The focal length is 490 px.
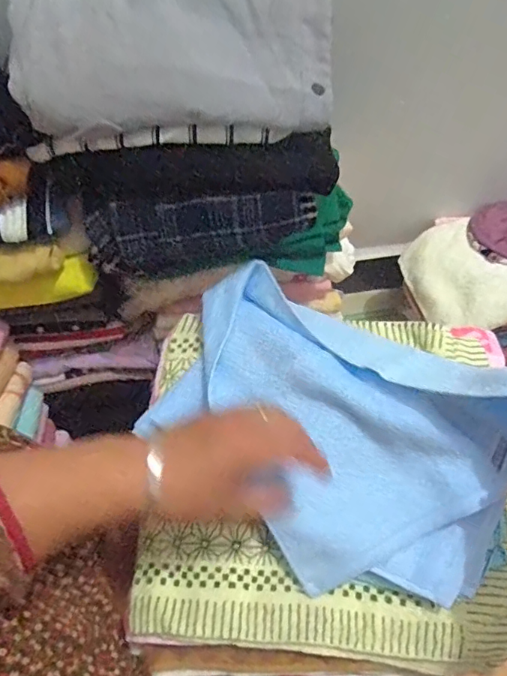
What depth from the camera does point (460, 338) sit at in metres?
0.51

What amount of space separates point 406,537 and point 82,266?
0.44 m

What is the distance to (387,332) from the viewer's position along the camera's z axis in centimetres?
51.2

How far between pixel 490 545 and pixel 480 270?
0.44 metres

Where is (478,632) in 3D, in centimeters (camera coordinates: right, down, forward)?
(18.8, 24.4, 36.5)

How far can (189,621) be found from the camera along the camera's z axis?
384 mm

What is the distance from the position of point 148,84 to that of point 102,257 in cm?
19.0

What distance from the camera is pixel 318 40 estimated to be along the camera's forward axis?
1.521ft

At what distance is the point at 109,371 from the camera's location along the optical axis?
2.347ft

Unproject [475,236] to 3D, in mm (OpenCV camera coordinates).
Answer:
(331, -147, 730)

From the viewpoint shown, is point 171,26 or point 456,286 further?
point 456,286

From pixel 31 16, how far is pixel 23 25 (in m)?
0.01

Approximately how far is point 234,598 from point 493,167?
816 millimetres

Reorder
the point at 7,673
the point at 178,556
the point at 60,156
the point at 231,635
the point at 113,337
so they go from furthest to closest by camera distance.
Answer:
the point at 113,337 > the point at 60,156 > the point at 178,556 > the point at 231,635 > the point at 7,673

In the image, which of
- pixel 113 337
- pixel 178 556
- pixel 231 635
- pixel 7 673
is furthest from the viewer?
pixel 113 337

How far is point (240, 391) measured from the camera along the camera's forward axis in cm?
44.9

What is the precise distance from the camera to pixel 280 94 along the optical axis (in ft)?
1.49

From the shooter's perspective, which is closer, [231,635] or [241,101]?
[231,635]

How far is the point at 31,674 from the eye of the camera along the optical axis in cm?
33.0

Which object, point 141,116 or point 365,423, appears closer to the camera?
point 365,423

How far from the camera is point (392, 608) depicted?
0.39 metres

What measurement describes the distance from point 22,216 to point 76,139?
97 mm

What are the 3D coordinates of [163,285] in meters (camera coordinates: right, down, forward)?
(-0.108, -0.060, 0.612)
